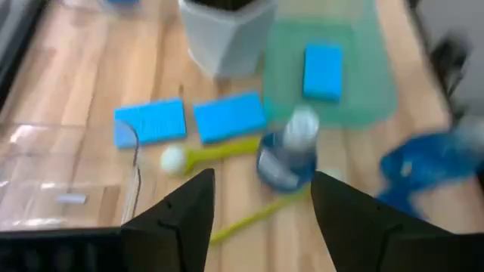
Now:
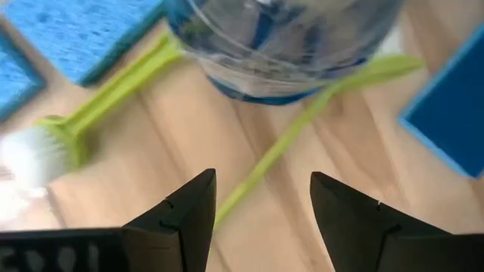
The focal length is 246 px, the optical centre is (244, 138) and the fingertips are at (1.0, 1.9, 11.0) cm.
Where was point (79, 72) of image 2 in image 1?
[206, 136]
